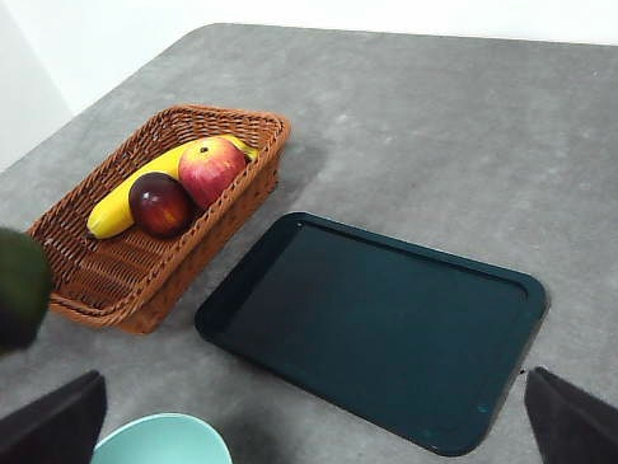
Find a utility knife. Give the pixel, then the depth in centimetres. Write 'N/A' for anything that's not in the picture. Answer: N/A
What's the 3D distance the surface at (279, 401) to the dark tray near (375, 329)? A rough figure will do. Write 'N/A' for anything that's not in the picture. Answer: about 10 cm
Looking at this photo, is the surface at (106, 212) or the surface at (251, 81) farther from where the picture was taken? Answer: the surface at (251, 81)
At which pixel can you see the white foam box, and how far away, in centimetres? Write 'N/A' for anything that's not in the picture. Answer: N/A
